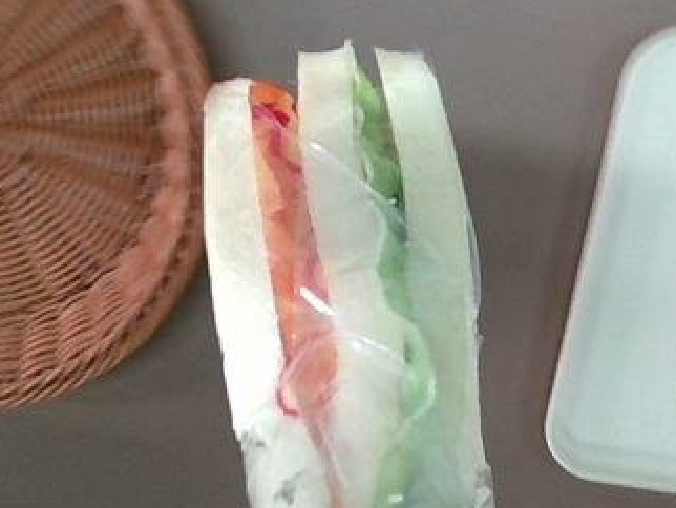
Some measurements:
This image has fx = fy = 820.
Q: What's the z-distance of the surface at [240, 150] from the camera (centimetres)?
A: The camera is 15.0 cm from the surface at [240, 150].
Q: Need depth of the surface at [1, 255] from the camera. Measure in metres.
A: It's about 0.474 m away.
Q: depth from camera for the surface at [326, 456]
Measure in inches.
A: The surface at [326, 456] sits about 4.9 in away.
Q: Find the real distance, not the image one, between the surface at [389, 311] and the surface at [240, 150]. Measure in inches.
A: Around 1.7 in, point to point.
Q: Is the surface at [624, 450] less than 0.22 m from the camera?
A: nope
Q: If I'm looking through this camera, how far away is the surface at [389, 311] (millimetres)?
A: It's about 130 mm away.
